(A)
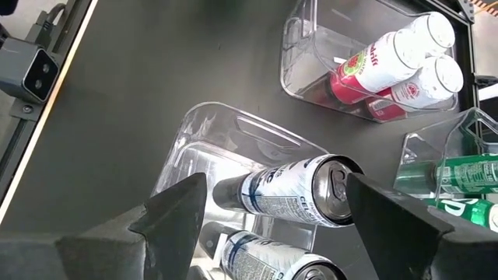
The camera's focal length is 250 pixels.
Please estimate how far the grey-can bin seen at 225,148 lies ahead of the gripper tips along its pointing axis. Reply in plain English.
I'd say 209 millimeters.

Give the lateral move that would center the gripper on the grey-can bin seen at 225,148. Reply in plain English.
44 millimeters to the left or so.

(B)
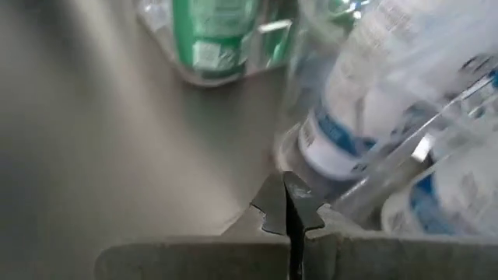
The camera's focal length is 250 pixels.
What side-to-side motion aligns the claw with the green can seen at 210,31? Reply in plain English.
39 millimeters to the left, more or less.

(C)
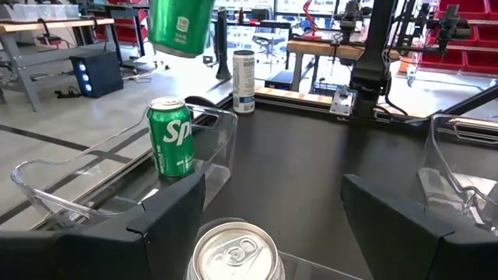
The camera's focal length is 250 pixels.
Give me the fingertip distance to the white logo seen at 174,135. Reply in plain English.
The white logo seen at 174,135 is 304 millimeters away.

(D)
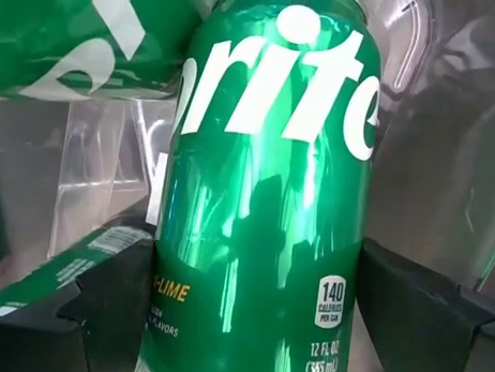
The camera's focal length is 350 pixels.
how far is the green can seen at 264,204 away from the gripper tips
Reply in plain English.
About 35 millimeters.

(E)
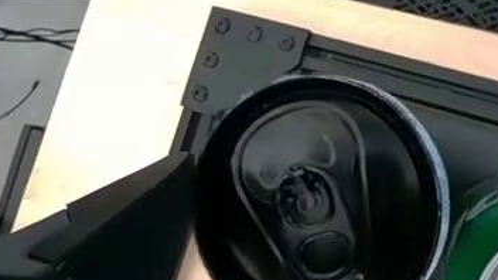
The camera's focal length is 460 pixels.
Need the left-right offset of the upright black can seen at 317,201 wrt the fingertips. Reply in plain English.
About 8 millimeters to the left.

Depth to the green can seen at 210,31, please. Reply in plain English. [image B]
Looks like 176 millimeters.

